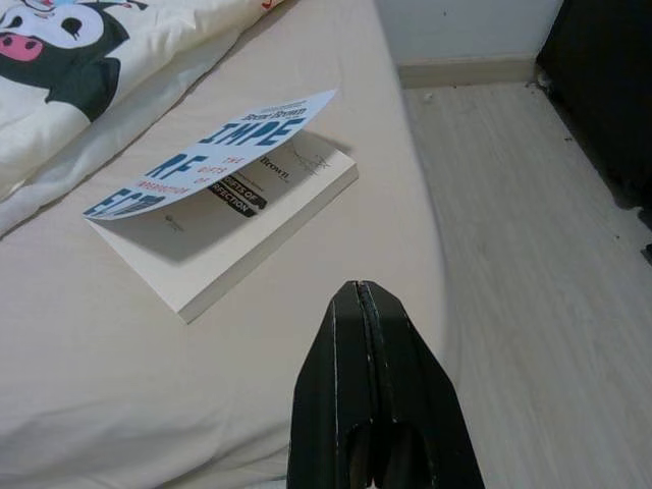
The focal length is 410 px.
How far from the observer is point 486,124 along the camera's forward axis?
1.002 meters

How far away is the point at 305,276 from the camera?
32.9cm

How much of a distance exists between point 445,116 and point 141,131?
0.797m

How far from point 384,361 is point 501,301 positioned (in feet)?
2.489

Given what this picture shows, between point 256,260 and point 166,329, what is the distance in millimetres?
82

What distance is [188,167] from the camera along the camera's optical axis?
35.1cm

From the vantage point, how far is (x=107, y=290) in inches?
12.51

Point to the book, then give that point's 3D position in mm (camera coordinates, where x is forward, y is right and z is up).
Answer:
(219,219), at (346, -86, 22)

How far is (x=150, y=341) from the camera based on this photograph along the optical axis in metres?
0.299

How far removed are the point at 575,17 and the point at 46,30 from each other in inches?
38.27

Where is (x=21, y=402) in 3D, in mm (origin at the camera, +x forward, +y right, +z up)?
(277, -197, -101)

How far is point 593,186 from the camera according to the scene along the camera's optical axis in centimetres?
89.0

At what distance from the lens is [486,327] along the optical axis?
73.3 centimetres

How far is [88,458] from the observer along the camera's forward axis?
28.4cm

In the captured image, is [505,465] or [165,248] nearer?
[165,248]

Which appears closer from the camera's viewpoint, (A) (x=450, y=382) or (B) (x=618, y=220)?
(A) (x=450, y=382)

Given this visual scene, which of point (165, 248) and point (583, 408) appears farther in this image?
point (583, 408)

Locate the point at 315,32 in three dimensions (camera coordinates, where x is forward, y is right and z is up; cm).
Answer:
(53.4, -1.2, 27.4)
